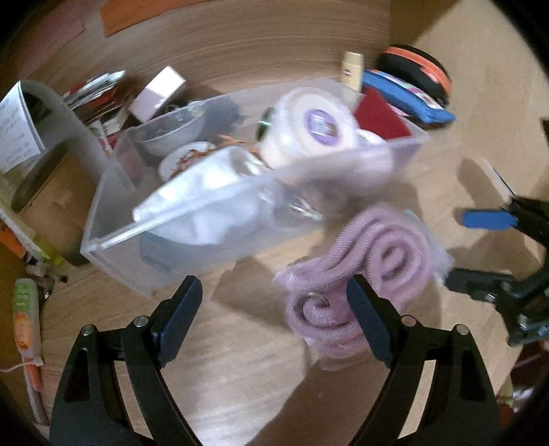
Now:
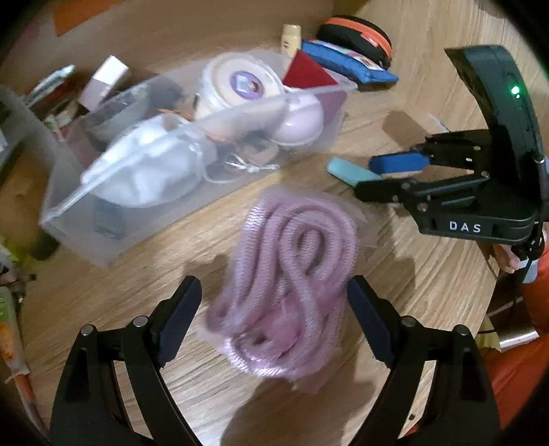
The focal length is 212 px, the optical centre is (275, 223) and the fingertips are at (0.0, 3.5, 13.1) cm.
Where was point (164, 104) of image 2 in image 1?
[221, 124]
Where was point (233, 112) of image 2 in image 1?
[314, 164]
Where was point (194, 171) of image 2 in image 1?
[259, 218]
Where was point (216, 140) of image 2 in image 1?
[286, 184]
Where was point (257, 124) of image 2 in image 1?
[333, 175]
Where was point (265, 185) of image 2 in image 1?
[328, 235]
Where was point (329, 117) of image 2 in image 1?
[400, 167]
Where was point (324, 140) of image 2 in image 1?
[390, 187]
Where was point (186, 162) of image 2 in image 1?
[252, 209]
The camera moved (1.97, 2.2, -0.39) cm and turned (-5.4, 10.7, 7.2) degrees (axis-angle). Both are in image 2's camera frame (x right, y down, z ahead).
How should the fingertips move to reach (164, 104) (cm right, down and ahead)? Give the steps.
In image 1: (221, 124)
Lens distortion: too large to triangulate
Depth by eye ≈ 20.9 cm
Right of the camera ≈ -14.0 cm
Down from the camera ≈ -15.0 cm
Offset = (right, down, depth) − fingertips = (-14.0, -15.0, 20.9) − (0.0, 3.5, 13.1) = (-14.0, -18.5, 7.8) cm
Between the fingers? no
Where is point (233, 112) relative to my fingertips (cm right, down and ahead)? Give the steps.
In image 1: (314, 164)
Lens distortion: too large to triangulate
Depth by eye ≈ 11.1 cm
Right of the camera ≈ -2.5 cm
Down from the camera ≈ -6.6 cm
Offset = (right, down, depth) − fingertips = (-2.5, -6.6, 11.1) − (0.0, 3.5, 13.1) = (-2.5, -10.1, -2.0) cm
Between the fingers? no
